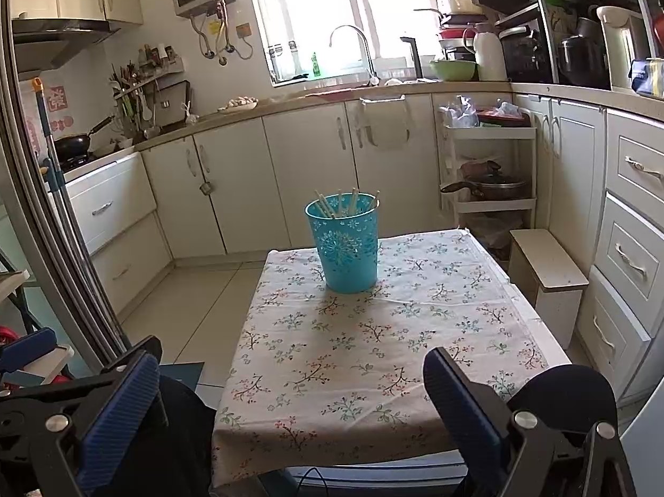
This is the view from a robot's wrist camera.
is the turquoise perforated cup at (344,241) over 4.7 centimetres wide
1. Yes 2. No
1
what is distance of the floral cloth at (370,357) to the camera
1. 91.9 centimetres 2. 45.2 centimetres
2
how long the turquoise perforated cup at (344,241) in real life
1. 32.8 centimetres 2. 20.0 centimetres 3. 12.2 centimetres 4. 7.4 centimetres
2
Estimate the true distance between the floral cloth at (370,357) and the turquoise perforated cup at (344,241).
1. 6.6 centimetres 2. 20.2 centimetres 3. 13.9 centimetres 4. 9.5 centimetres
2
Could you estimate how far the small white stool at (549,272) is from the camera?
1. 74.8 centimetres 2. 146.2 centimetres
1
